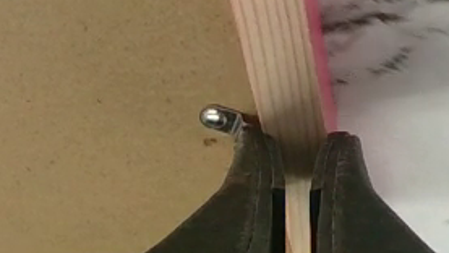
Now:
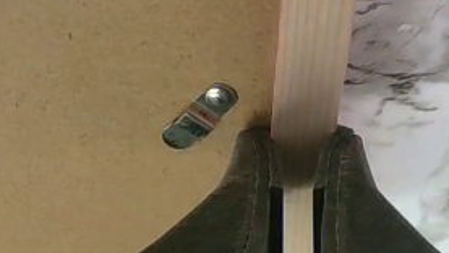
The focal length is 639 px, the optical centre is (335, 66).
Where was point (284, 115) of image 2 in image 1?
moved
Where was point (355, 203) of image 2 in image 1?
on the gripper
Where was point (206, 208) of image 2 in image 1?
on the gripper
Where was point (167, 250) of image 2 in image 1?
on the gripper
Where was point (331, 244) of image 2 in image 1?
on the gripper
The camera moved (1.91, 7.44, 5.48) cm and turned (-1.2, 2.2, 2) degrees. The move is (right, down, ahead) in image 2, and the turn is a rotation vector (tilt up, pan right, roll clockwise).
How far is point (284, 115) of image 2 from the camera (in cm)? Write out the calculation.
Same point in image 1: it moved, so can't triangulate
Depth ~ 13.2 cm
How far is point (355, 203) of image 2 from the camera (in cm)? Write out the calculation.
Same point in image 1: it moves with the camera, so can't triangulate
Depth ~ 9.8 cm
